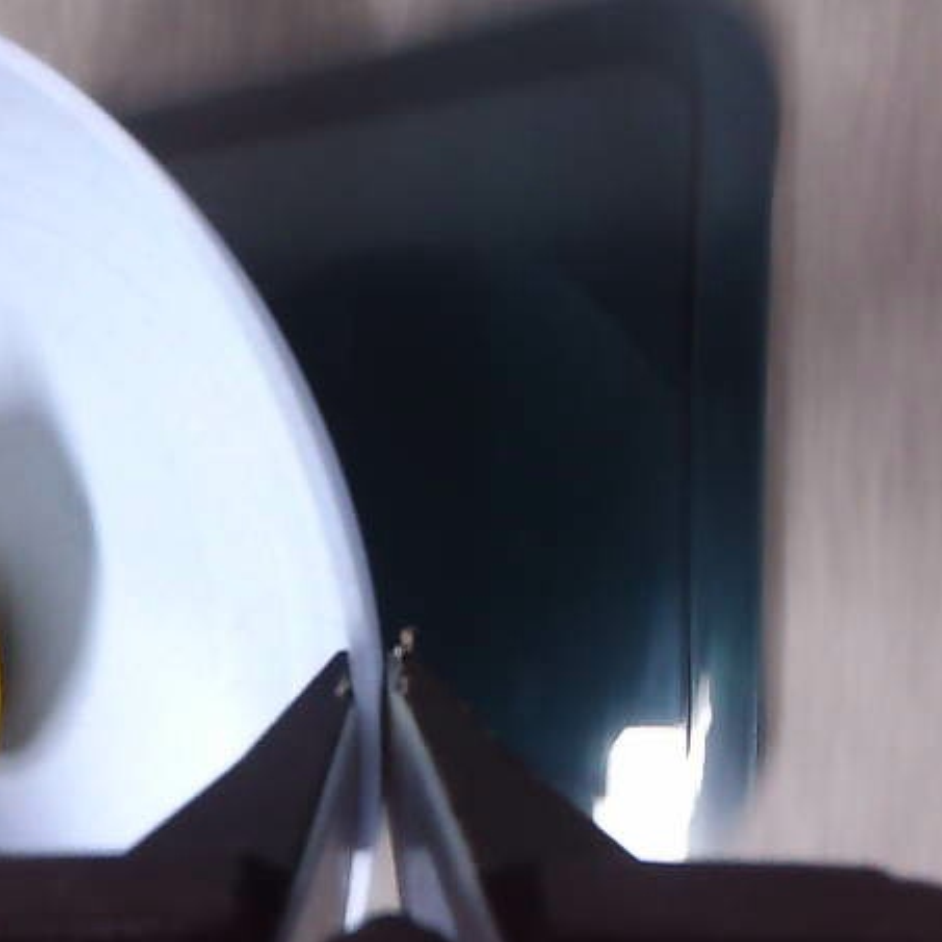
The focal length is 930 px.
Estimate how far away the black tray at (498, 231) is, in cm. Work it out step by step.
Physical size ≈ 14.7 cm
Opposite edges: (437, 45), (609, 745)
Size in the image = √((609 - 437)² + (745 - 45)²) = 721 px
Depth = focal length × physical size / size in the image = 930 × 14.7 / 721 = 19.0 cm
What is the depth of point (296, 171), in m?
0.215
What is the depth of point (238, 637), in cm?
16.3
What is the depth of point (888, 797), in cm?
16.7
